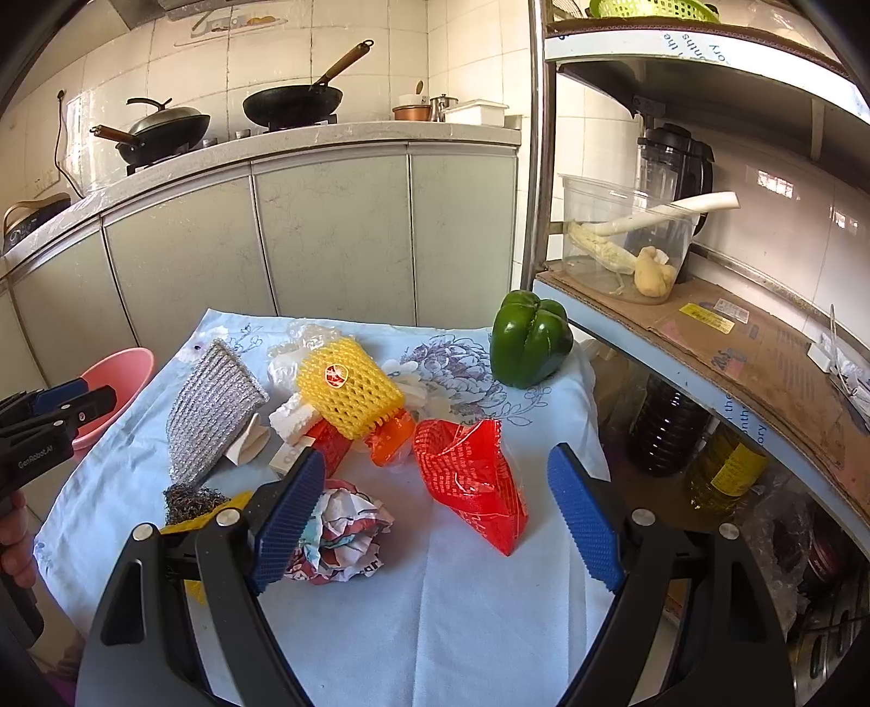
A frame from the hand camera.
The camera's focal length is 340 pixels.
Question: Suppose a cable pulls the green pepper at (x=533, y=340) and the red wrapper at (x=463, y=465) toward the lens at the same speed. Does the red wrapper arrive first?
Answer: yes

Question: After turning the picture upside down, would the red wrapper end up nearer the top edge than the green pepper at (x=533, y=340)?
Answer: yes

